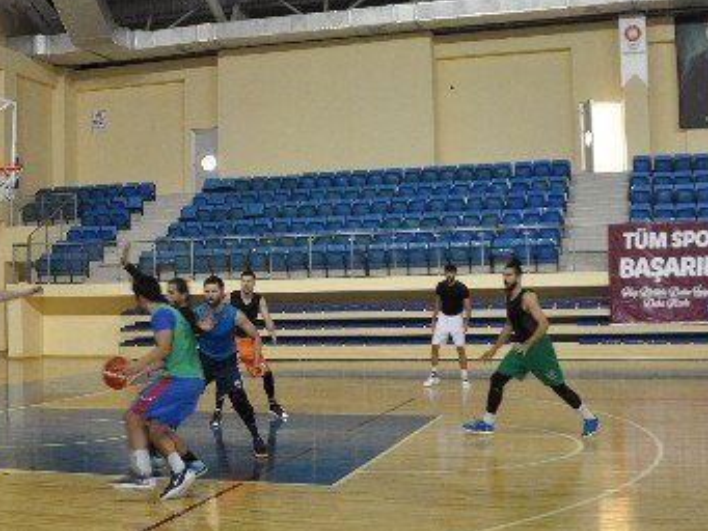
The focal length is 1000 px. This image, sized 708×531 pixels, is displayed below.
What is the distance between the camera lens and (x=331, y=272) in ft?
68.4

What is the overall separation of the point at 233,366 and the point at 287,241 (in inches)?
485

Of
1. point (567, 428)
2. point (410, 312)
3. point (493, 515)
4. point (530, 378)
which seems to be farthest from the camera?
point (410, 312)

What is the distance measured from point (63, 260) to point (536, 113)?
12.0 meters

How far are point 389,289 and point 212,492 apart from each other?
43.1 feet

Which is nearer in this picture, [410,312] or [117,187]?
[410,312]

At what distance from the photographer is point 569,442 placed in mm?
9616

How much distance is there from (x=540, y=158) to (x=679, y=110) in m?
3.36

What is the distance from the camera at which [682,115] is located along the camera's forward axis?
958 inches

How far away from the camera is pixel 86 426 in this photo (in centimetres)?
1105

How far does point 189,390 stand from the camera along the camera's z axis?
7.17m

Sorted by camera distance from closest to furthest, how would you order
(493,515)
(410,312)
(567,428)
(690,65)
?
(493,515) → (567,428) → (410,312) → (690,65)

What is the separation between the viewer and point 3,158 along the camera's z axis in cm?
2332

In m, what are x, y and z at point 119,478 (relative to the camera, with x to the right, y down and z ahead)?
(-1.88, 1.71, 7.95)

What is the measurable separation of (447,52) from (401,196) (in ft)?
14.7

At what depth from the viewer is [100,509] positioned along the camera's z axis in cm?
685

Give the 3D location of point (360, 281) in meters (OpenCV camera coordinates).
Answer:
(0.11, 0.31, 20.32)

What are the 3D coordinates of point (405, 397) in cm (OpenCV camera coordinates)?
(70, 181, 1391)

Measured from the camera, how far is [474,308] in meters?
20.7

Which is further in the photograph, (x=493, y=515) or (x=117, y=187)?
(x=117, y=187)

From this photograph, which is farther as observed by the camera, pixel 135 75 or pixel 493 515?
pixel 135 75

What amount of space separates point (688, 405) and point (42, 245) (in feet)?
54.3

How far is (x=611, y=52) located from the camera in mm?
24449
